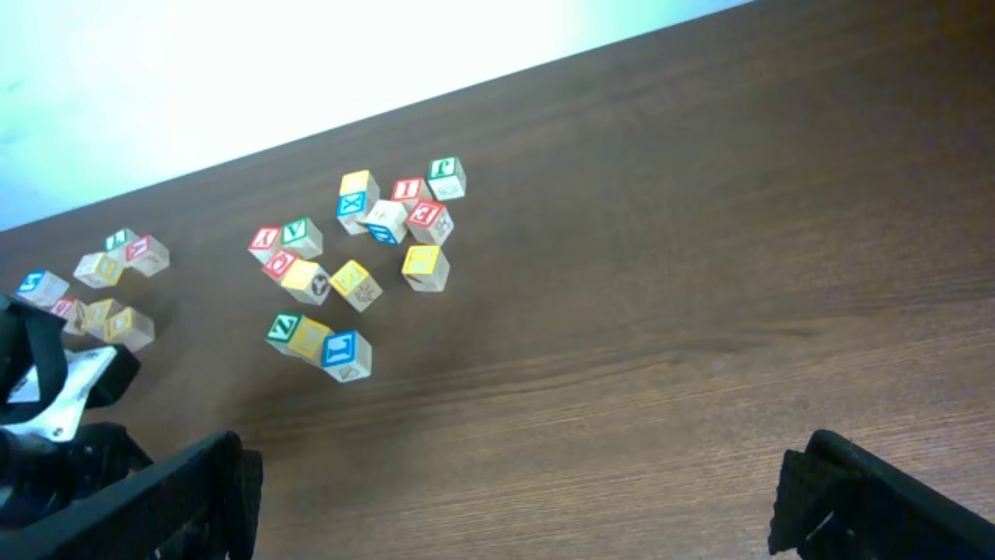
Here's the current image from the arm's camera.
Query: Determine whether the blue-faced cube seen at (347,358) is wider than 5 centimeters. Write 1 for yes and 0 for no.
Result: 0
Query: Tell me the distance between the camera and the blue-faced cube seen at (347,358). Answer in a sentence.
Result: Along the camera's viewing axis, the blue-faced cube seen at (347,358) is 41 centimeters out.
